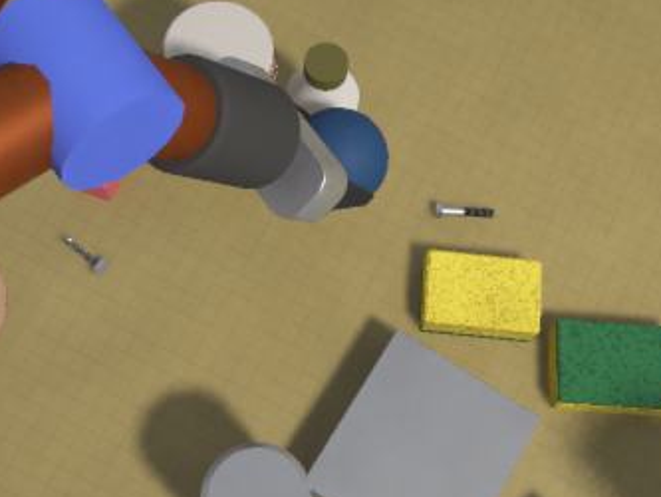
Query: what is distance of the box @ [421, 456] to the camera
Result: 73.5cm.
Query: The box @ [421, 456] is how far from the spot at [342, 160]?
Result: 21.7cm.
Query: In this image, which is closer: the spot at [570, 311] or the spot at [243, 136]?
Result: The spot at [243, 136].
